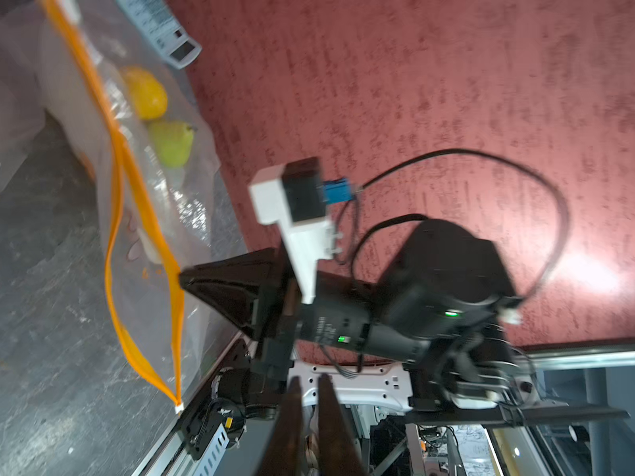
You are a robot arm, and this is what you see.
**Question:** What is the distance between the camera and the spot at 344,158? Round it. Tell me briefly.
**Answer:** That's 0.63m.

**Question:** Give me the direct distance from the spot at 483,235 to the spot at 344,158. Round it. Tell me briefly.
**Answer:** 0.36m or so.

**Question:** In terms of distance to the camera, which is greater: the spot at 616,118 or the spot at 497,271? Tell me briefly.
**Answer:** The more distant is the spot at 616,118.

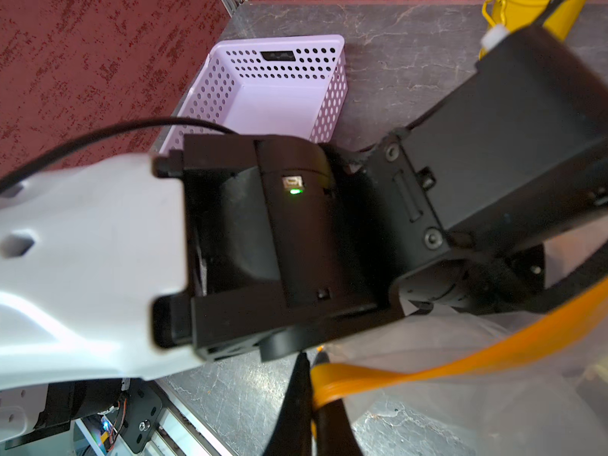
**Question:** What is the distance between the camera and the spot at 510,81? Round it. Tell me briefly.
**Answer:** That's 0.07m.

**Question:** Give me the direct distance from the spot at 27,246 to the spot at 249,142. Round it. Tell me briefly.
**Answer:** 0.07m or so.

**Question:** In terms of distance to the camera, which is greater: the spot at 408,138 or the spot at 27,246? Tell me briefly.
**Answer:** The more distant is the spot at 408,138.

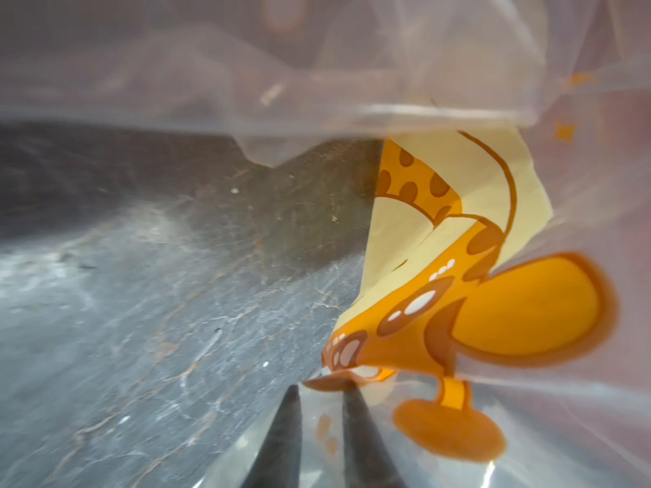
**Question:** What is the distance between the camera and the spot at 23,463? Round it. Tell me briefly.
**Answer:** That's 0.11m.

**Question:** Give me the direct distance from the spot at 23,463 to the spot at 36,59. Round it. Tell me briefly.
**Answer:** 0.15m or so.

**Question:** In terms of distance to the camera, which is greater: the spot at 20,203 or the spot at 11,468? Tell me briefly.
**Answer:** The more distant is the spot at 11,468.

